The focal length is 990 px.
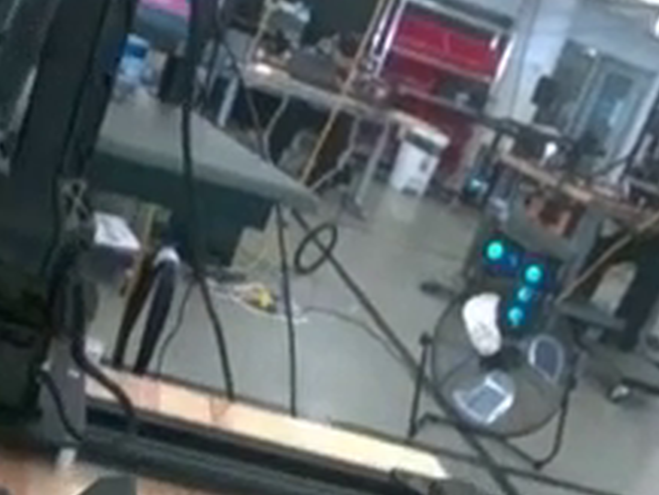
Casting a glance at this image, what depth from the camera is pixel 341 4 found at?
4.581 metres

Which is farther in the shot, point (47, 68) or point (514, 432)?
point (514, 432)

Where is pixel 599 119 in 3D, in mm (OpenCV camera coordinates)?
(1198, -565, 4760)

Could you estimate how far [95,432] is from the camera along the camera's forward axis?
675 mm

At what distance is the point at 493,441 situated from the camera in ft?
11.077

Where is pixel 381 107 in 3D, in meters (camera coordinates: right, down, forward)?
(0.215, -0.633, 4.700)

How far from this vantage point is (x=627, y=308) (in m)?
4.492

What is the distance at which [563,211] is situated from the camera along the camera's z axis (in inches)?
181.38

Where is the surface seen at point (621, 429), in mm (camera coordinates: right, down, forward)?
(1127, 724, 4016)

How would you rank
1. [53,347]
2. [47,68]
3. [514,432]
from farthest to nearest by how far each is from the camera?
[514,432], [53,347], [47,68]

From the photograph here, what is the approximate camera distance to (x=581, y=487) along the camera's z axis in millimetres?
3299

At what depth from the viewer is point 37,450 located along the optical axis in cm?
64.7

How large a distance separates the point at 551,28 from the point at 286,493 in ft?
14.187

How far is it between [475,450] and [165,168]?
2.373 metres

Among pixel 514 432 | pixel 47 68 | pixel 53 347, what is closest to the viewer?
pixel 47 68

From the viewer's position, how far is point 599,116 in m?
4.758

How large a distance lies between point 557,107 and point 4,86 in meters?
4.474

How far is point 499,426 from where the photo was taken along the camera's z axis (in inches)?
130.43

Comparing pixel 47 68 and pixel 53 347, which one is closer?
pixel 47 68

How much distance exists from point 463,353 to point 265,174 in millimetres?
2227

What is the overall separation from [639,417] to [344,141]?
1.762 m

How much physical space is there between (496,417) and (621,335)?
1.420 m
